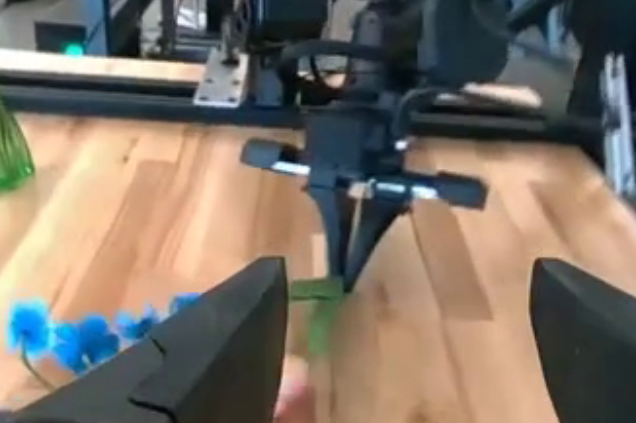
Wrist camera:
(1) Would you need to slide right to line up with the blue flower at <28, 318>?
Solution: No.
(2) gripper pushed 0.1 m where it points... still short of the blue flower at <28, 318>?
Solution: Yes.
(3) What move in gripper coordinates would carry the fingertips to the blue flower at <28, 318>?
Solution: 0.205 m to the left; 0.146 m down; 0.221 m forward.
